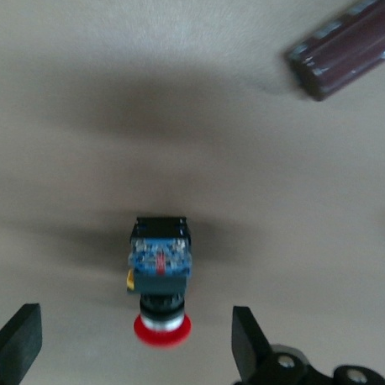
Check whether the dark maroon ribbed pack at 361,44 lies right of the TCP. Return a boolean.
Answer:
True
